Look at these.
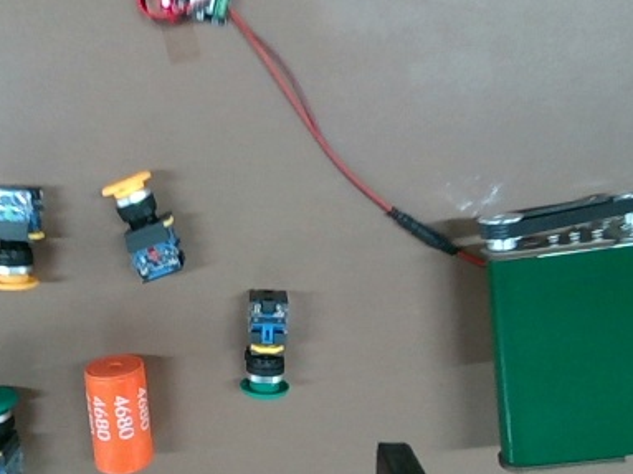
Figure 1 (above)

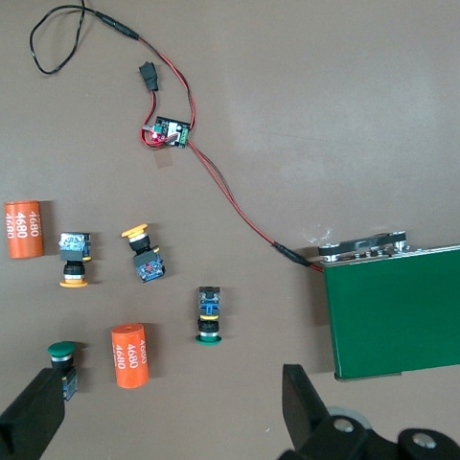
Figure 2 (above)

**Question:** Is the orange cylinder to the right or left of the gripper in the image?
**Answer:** left

